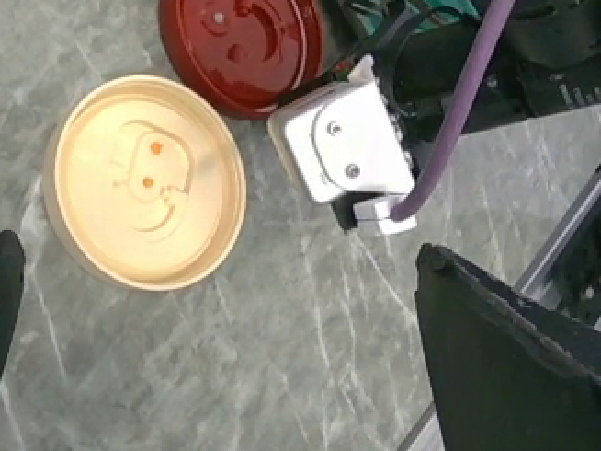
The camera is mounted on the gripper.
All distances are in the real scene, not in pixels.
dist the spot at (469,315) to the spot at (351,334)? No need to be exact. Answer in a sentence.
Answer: A straight line from the spot at (469,315) to the spot at (351,334) would be 38 cm long.
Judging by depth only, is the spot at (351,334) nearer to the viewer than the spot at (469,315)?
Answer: No.
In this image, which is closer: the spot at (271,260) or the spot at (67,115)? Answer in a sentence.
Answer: Comparing how far the spot at (271,260) and the spot at (67,115) are from the camera, the nearer is the spot at (67,115).
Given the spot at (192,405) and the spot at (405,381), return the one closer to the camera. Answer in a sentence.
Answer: Of the spot at (192,405) and the spot at (405,381), the one in front from the camera's view is the spot at (192,405).
